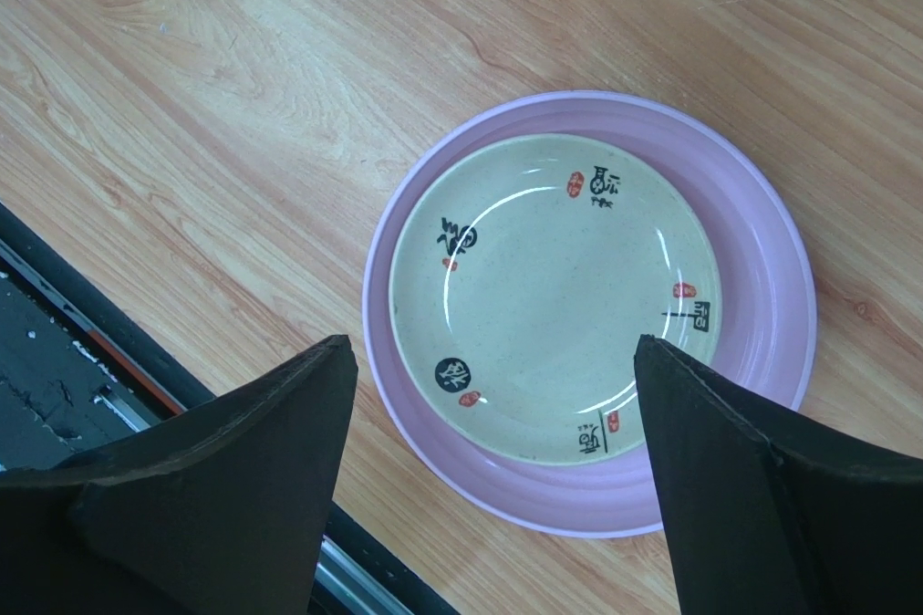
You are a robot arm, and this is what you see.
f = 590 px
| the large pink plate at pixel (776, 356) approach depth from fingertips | 5.3 cm |
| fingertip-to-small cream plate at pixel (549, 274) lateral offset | Right: 2.6 cm |
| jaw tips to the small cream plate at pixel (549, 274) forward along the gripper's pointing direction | 9.9 cm |
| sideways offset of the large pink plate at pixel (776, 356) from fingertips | Right: 12.0 cm |
